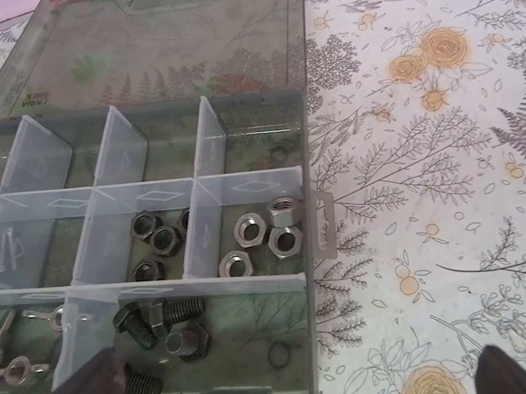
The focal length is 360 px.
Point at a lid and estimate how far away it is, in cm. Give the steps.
Pixel: (196, 29)
Edge pixels: (15, 47), (303, 18)
Span in pixels = sqrt((303 - 15)**2 + (47 - 18)**2) = 289 px
Real span ~ 30.3 cm
Distance = focal length * real span / span in pixels = 360 * 30.3 / 289 = 37.7 cm
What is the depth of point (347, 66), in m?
0.340
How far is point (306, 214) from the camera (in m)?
0.235
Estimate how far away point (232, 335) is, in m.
0.256
